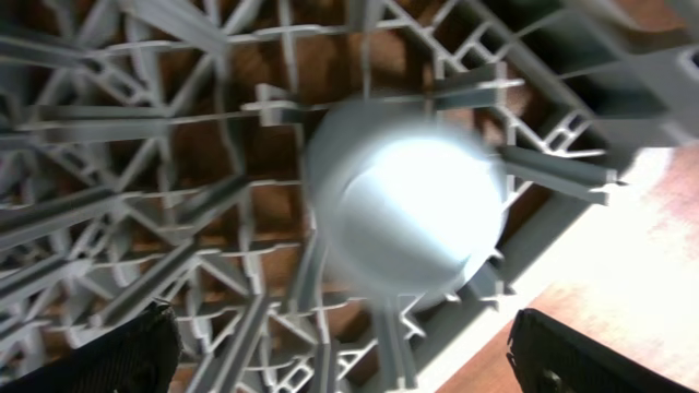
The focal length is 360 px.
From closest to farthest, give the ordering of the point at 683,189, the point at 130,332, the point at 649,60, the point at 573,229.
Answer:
1. the point at 130,332
2. the point at 649,60
3. the point at 573,229
4. the point at 683,189

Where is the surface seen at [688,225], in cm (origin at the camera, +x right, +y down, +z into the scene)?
(21.6, 1.9, 22.2)

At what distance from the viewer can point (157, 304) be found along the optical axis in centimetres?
21.5

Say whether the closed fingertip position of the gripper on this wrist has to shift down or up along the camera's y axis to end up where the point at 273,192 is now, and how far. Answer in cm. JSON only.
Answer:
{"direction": "up", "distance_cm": 3.7}

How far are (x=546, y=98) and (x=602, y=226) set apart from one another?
0.077 metres

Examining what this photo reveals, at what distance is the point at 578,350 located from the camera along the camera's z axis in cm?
7.0

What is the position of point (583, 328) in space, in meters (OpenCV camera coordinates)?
(0.161, 0.089, 0.237)

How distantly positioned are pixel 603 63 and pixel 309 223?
166 mm

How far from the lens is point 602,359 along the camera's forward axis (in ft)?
0.214

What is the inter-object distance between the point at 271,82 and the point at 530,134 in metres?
0.144

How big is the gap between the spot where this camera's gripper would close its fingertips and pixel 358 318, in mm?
141

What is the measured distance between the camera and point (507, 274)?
0.205 metres

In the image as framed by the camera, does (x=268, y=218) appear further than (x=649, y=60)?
Yes

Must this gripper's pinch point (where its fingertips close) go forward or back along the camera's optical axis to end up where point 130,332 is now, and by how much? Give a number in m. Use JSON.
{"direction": "back", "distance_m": 0.020}

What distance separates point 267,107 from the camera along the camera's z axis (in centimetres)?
11.5

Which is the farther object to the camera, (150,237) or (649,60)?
(150,237)

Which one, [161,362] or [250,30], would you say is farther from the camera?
[250,30]

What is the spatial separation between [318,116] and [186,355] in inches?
6.80

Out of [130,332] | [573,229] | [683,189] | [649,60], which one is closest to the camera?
[130,332]

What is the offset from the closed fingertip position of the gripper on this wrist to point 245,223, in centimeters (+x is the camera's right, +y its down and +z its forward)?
(-5.7, -1.9, 10.6)

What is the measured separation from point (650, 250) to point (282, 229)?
0.236 m

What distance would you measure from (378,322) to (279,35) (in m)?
0.158

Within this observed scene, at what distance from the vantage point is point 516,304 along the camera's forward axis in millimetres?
201

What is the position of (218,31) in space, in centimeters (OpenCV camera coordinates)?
(-6.3, -8.1, 17.3)

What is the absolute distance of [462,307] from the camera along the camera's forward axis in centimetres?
21.6

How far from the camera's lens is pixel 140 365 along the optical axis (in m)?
0.077

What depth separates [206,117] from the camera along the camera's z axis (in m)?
0.186
